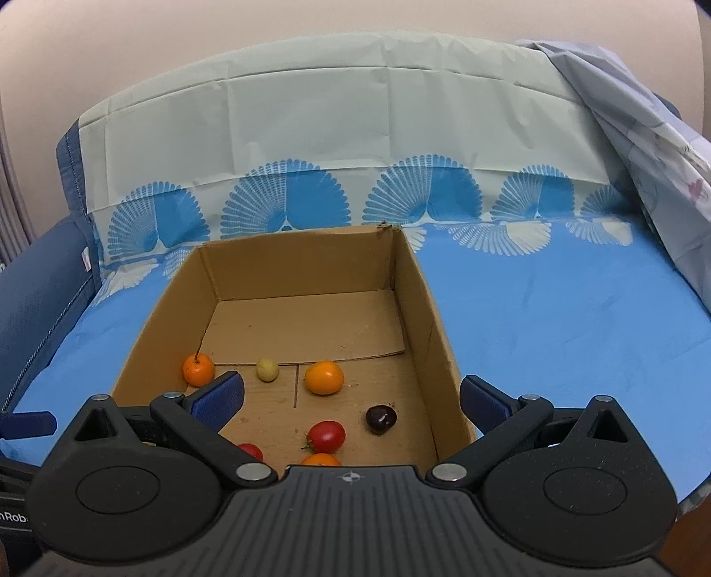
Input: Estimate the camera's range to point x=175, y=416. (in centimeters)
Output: Point x=175, y=416 sits about 8cm away.
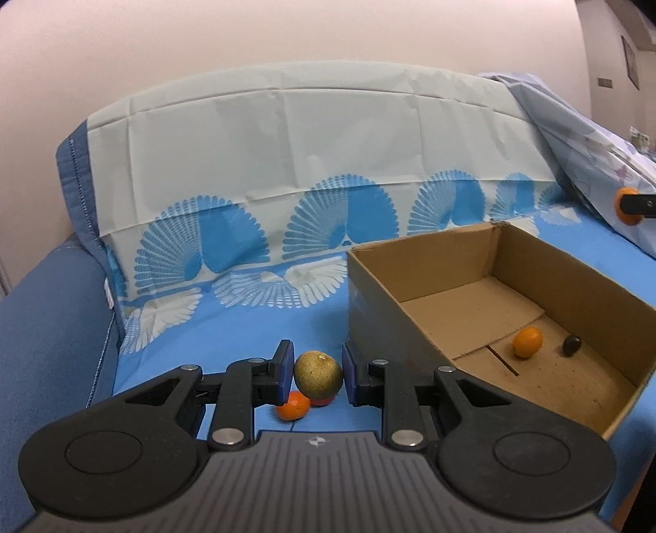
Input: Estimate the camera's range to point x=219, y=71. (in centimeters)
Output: Point x=219, y=71 sits about 49cm away.
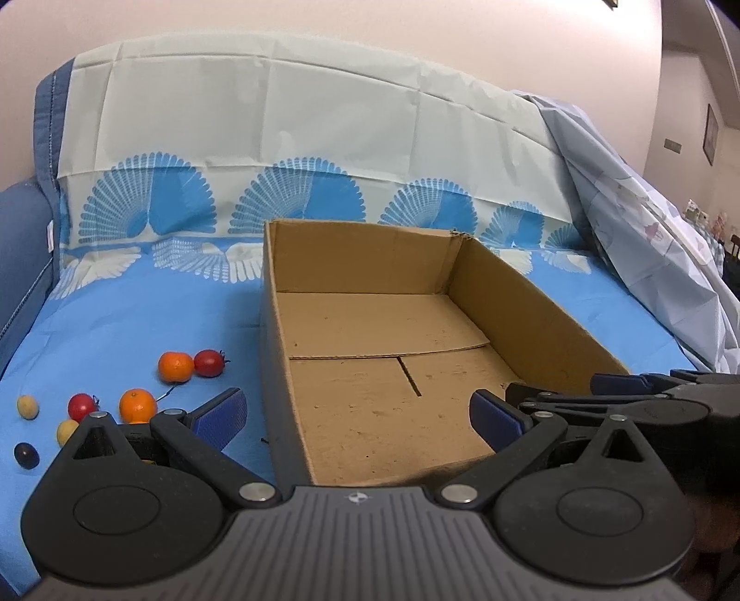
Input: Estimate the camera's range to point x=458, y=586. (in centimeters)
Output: Point x=458, y=586 sits about 4cm away.
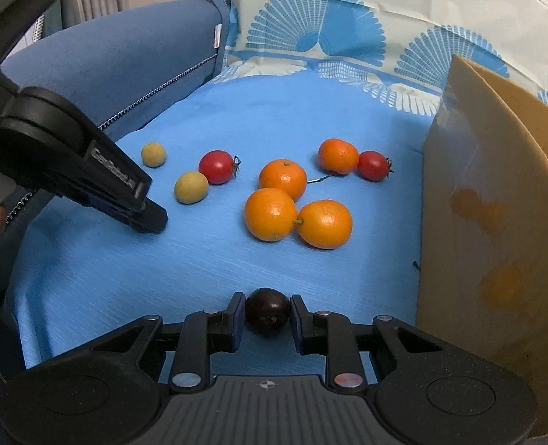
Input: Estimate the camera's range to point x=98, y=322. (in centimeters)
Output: Point x=98, y=322 sits about 15cm away.
